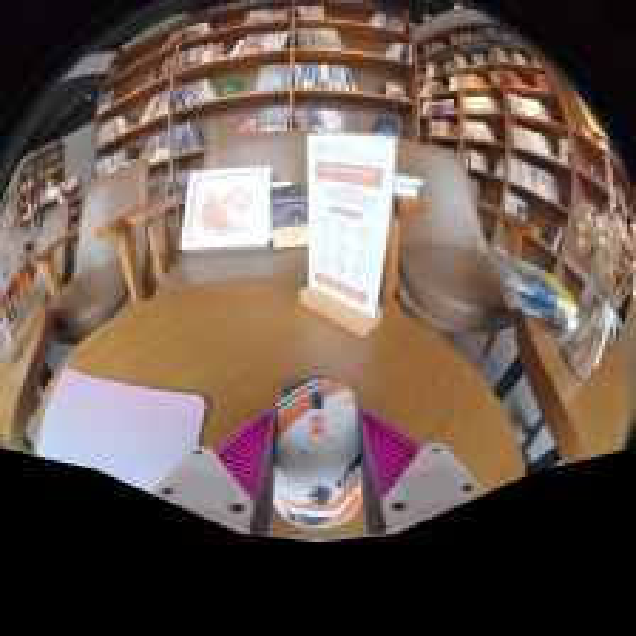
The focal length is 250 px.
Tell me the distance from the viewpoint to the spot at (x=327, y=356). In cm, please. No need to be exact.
About 26 cm
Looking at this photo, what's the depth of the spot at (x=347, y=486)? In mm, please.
About 119 mm
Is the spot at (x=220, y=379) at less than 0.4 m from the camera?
Yes
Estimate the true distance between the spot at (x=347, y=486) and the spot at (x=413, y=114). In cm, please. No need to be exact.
About 198 cm
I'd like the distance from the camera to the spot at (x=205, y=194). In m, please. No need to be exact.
About 0.69 m
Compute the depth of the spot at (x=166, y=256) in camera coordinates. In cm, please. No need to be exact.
About 64 cm
